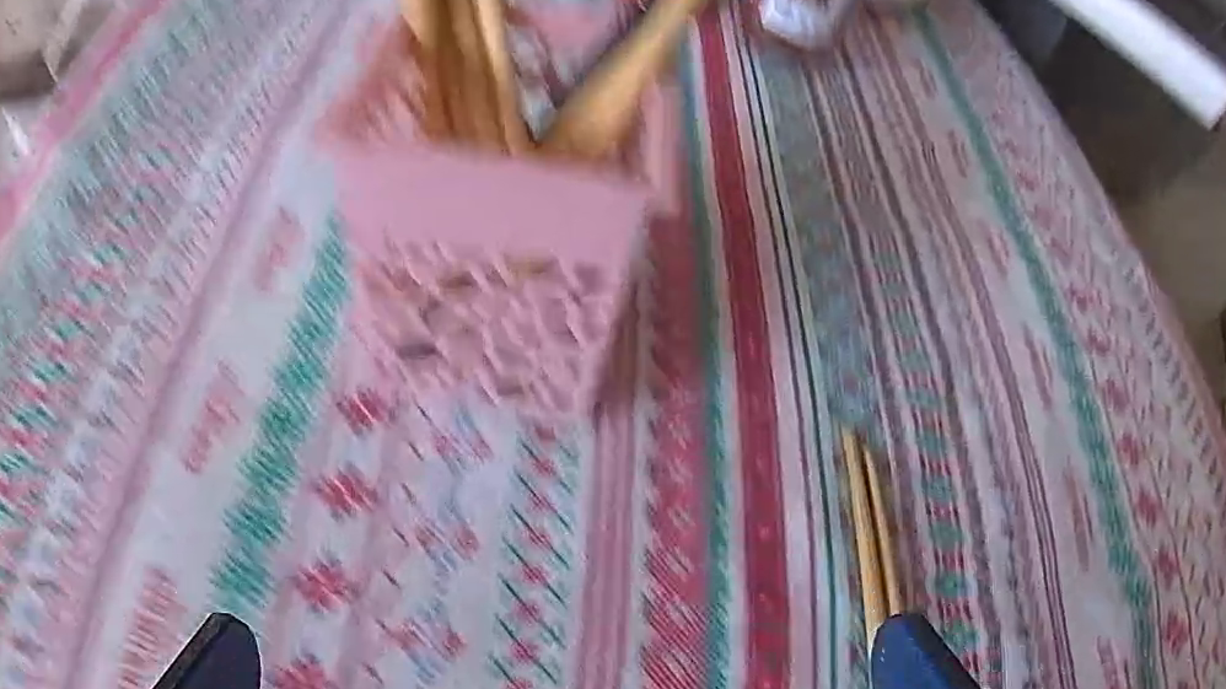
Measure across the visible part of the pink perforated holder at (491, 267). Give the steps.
Actual size ≈ 7.0 cm
Edge pixels: (338, 193), (641, 260)
Size in pixels = √((641 − 338)² + (260 − 193)²) = 310 px
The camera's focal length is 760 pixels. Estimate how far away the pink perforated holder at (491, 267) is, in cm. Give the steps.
Depth = focal length × actual size / size in pixels = 760 × 7.0 / 310 = 17.2 cm
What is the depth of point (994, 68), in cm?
41.7
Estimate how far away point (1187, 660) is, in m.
0.211
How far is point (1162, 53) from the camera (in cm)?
31.4
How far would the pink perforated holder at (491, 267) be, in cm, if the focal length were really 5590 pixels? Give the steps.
Depth = focal length × actual size / size in pixels = 5590 × 7.0 / 310 = 126.2 cm
